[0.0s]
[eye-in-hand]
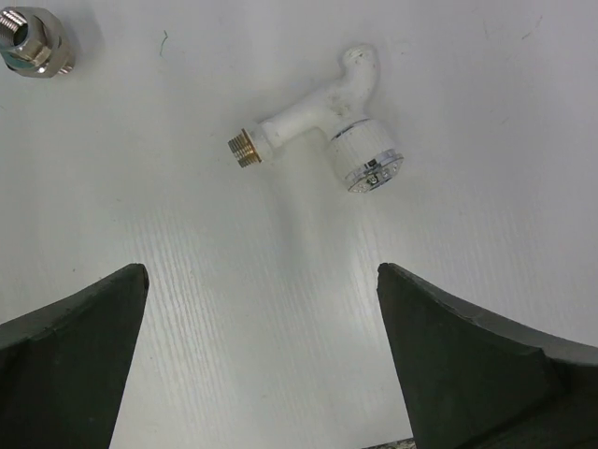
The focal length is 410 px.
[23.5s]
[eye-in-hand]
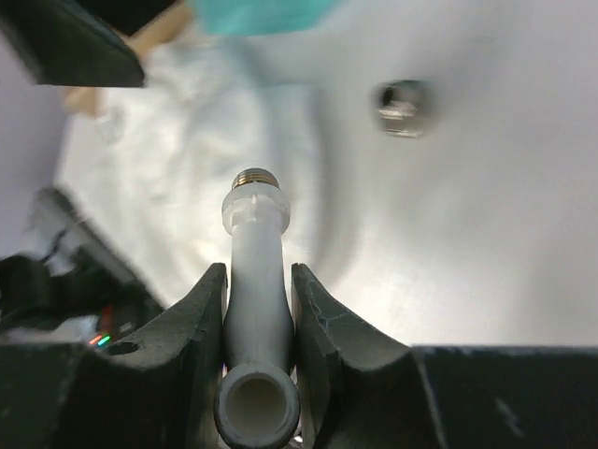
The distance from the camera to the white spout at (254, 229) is 145 millimetres.
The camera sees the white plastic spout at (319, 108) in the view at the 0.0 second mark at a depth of 249 millimetres.
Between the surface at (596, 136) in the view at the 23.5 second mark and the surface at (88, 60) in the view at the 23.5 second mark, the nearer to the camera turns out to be the surface at (88, 60) in the view at the 23.5 second mark.
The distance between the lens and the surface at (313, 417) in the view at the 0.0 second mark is 282 millimetres.
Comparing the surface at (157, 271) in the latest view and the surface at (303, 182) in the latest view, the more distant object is the surface at (157, 271) in the latest view.
